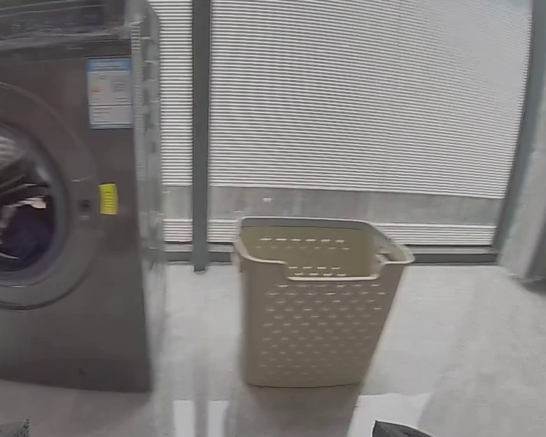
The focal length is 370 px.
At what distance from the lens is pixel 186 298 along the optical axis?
1161mm

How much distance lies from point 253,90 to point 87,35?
33.23 inches

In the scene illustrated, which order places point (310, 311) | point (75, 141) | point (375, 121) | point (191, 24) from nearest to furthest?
point (75, 141) < point (310, 311) < point (191, 24) < point (375, 121)

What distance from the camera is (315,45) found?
4.121 feet

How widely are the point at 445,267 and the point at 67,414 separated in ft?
5.140

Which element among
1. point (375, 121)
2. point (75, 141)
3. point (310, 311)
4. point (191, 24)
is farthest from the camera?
point (375, 121)

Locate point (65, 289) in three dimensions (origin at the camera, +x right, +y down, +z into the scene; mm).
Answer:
(-395, 137, 617)

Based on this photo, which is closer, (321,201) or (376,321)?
(376,321)

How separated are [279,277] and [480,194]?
1.348 metres

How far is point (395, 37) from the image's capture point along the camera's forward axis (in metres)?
1.302

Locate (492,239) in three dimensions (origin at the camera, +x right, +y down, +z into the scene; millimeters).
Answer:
(1105, 90, 1743)

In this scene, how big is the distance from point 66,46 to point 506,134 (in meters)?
1.736

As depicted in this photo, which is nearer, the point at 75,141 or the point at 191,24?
the point at 75,141

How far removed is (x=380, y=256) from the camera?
0.930 meters

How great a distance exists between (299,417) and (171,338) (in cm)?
41.4

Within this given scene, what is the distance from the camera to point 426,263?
64.10 inches

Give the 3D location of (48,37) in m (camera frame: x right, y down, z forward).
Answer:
(-0.327, -0.286, 0.457)

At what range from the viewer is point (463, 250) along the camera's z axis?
169.1cm

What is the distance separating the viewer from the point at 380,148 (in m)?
1.462

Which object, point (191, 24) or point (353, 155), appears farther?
point (353, 155)

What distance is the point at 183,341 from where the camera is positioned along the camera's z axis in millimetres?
958

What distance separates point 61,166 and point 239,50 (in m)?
0.863

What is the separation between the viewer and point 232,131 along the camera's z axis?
1.309 metres
